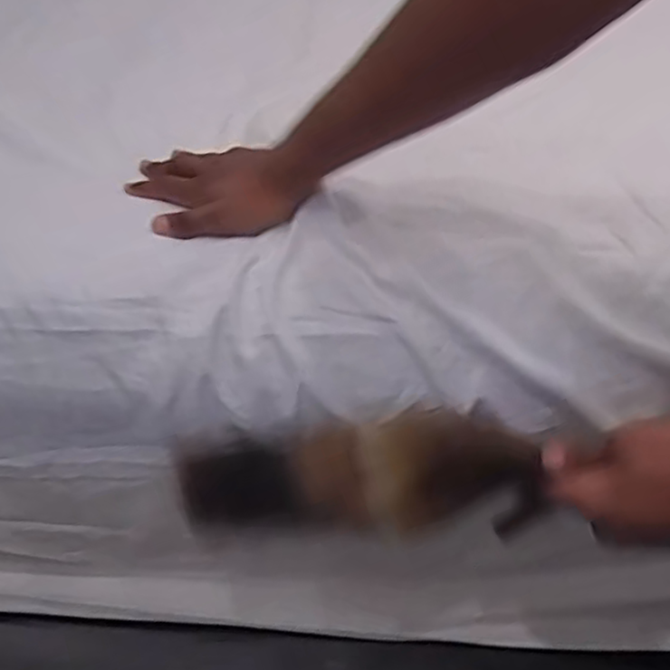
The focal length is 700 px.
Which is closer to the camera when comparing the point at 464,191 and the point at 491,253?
the point at 491,253

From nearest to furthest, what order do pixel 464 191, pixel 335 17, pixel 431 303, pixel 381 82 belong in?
pixel 381 82 → pixel 431 303 → pixel 464 191 → pixel 335 17

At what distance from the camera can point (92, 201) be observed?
553 mm

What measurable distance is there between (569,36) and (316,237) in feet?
0.68

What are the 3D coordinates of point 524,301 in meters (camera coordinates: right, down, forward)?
(0.124, -0.022, 0.460)

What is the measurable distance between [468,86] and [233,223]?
0.19m

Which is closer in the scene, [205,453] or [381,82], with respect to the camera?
[381,82]

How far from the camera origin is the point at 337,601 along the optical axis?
613 mm

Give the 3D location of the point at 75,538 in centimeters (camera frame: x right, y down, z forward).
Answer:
(-22.3, 17.5, 60.4)

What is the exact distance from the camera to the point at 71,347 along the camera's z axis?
1.534 ft

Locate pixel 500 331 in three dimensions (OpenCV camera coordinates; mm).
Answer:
(107, -2, 455)

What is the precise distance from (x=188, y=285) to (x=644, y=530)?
314 millimetres

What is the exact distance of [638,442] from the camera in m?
0.38

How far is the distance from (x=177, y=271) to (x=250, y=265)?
50 millimetres

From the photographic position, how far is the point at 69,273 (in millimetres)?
476

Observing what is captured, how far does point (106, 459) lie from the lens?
0.53 meters

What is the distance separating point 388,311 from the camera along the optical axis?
46.3 cm

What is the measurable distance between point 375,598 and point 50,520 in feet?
0.93

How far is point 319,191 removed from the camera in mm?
511

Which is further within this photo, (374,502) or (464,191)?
(464,191)

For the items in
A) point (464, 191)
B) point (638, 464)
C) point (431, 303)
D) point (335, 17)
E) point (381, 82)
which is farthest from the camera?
point (335, 17)

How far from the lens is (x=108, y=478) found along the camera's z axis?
54.2 centimetres

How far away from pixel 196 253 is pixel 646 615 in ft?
1.52
